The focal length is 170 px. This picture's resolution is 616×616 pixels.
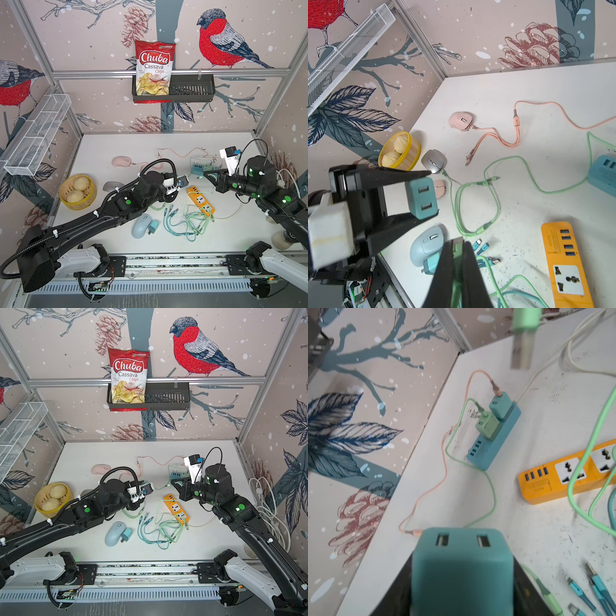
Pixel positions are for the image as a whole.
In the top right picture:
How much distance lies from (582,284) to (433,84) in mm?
879

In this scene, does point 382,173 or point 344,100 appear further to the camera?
point 344,100

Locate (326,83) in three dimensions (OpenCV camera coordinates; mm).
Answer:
(-434, -210, 537)

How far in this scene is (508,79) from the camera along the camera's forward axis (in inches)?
24.29

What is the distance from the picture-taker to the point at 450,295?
0.063 m

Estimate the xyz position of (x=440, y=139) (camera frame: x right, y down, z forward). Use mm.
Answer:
(-81, -50, 640)

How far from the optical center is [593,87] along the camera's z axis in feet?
1.433

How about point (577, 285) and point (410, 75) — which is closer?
point (577, 285)

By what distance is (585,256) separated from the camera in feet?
0.965

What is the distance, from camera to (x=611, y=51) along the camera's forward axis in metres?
0.468

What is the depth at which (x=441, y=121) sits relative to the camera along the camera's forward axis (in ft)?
2.282

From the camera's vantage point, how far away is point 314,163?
0.614 metres

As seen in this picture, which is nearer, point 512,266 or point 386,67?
point 512,266

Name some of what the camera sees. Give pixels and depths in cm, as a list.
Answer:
- bamboo steamer (411, 160): 62.6 cm
- pink mouse (461, 122): 58.0 cm
- grey wireless mouse (435, 161): 56.5 cm

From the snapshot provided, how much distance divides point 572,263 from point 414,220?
253 millimetres

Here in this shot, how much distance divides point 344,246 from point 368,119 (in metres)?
0.698

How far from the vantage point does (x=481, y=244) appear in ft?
1.264

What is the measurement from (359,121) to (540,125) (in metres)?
0.663
